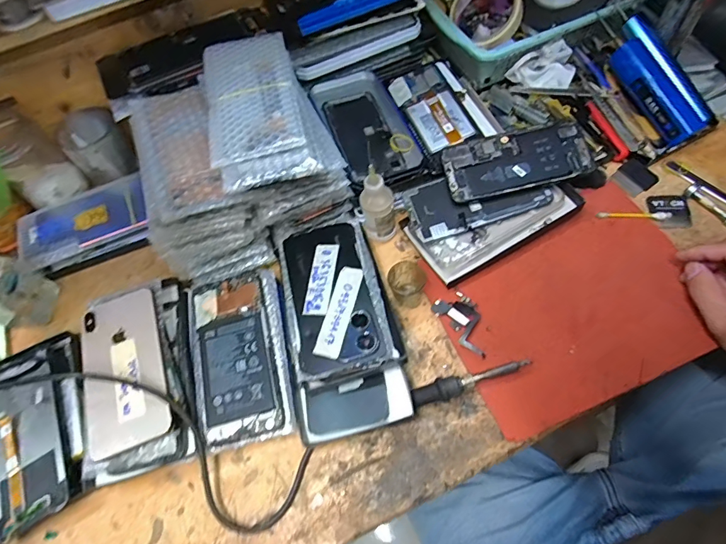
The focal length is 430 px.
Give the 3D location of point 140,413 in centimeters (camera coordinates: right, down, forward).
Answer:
(-20.1, 12.8, 38.8)

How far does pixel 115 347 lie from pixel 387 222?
300 millimetres

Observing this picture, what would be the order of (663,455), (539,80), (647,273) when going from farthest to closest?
(539,80) > (663,455) > (647,273)

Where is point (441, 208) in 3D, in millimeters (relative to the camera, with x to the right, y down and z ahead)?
(87, -71, 478)

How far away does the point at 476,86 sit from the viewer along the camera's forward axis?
1.881 feet

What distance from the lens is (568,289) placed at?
43.5 cm

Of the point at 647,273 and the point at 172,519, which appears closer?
the point at 172,519

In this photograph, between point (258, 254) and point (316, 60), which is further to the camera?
point (316, 60)

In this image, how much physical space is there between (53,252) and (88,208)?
64 millimetres

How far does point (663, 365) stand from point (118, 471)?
19.80 inches

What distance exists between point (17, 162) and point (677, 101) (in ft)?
2.426

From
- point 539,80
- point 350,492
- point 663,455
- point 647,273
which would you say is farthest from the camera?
point 539,80

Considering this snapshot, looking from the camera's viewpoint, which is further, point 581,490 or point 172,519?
point 581,490

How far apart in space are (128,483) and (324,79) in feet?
1.644

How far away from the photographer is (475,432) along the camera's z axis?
38.8cm

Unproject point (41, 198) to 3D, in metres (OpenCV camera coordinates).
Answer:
(-0.401, -0.092, 0.536)

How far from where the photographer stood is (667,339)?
401mm

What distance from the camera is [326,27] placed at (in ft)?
1.646

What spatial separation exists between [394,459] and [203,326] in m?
0.226

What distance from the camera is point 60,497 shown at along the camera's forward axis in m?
0.383

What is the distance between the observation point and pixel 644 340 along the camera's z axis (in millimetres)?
403

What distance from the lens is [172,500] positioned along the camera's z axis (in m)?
0.392

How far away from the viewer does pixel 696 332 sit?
39.6 centimetres
